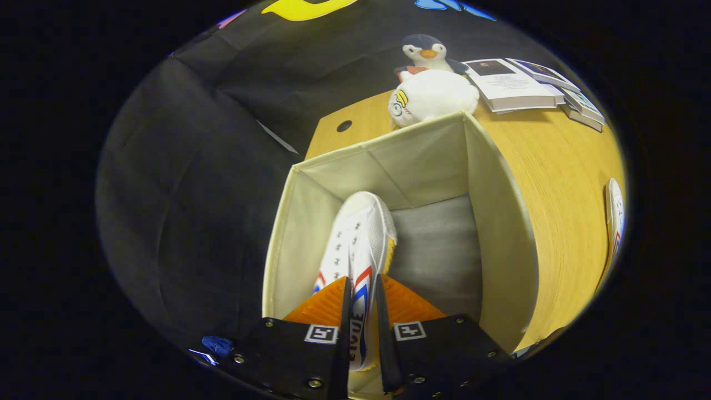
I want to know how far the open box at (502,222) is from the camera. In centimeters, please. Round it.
About 10 cm.
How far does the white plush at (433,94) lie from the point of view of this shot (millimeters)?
It's about 247 mm away.
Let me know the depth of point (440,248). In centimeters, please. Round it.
Looks like 24 cm.
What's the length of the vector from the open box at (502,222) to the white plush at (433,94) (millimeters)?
roughly 285 mm
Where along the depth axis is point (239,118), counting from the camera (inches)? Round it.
Somewhere near 23 in.
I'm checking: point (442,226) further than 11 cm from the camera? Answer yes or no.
Yes
